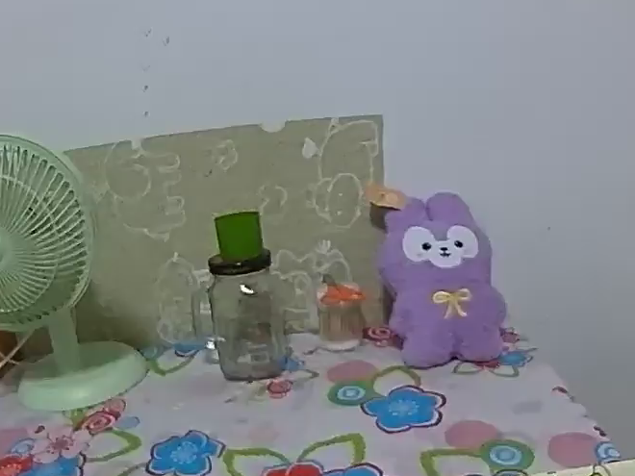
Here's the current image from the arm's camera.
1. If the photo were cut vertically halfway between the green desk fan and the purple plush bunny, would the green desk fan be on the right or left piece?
Left
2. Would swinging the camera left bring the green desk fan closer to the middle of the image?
Yes
